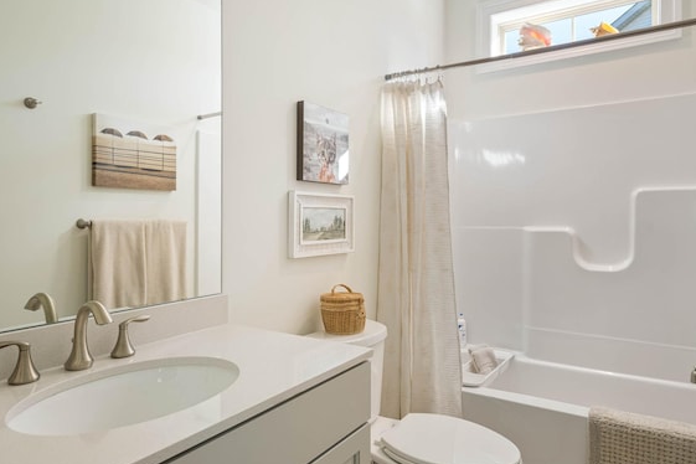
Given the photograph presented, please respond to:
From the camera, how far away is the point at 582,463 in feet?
5.32

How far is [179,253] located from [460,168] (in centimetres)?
205

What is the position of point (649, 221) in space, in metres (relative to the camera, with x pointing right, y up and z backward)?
(1.64, 0.06, -2.22)

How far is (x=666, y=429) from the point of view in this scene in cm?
146

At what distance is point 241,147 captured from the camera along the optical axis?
4.78 feet

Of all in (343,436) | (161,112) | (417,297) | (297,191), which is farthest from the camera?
(417,297)

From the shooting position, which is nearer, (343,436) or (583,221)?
(343,436)

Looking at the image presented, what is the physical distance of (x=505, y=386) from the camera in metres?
2.38

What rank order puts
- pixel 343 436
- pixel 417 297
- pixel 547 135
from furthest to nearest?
pixel 547 135 → pixel 417 297 → pixel 343 436

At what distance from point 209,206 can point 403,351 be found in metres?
1.22

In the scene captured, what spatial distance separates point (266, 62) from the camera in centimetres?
154

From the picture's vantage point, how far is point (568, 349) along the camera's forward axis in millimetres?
2394

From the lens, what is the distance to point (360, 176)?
6.74 ft

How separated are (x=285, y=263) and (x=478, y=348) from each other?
1.36 meters

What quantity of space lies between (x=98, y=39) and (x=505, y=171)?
88.7 inches

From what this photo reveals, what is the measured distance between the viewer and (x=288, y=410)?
2.74ft

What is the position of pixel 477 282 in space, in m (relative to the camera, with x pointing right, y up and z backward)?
(0.84, -0.33, -2.69)

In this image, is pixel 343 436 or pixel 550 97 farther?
pixel 550 97

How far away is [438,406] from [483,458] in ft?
2.16

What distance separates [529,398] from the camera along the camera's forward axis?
1824 mm

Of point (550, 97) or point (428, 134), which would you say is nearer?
point (428, 134)

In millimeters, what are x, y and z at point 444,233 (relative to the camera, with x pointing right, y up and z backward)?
(471, -10, -2023)

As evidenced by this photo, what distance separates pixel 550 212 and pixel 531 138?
0.47 m
